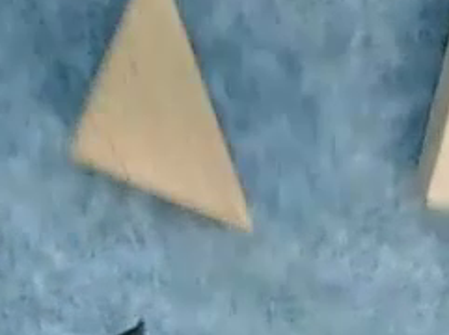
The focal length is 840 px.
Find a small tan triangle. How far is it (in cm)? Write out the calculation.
Location: (148, 131)
Opposite edges: (76, 133), (205, 87)
Size in pixels = √((205 - 76)² + (133 - 87)²) = 137 px
Actual size ≈ 2.3 cm
Distance from the camera = focal length · actual size / size in pixels = 840 · 2.3 / 137 = 14.1 cm
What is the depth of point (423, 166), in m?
0.14
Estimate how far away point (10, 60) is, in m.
0.14
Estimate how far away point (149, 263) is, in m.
0.16
